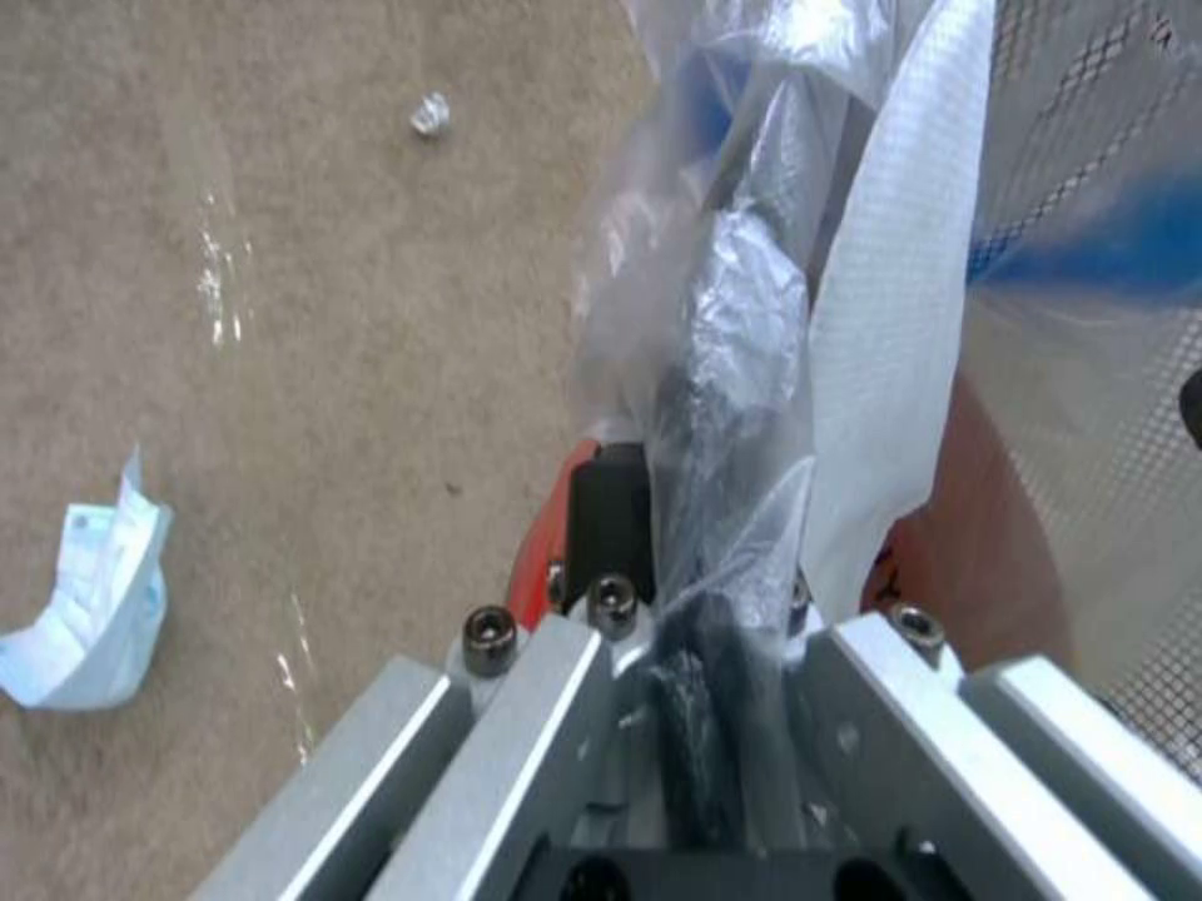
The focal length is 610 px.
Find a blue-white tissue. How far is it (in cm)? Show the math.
Position in the image: (107, 667)
Edge pixels: (57, 565), (162, 621)
Size in the image = √((162 − 57)² + (621 − 565)²) = 119 px
Actual size ≈ 7.0 cm
Depth = focal length × actual size ÷ size in the image = 610 × 7.0 ÷ 119 = 35.9 cm
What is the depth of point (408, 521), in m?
0.449
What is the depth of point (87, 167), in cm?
45.1
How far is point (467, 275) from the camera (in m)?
0.514
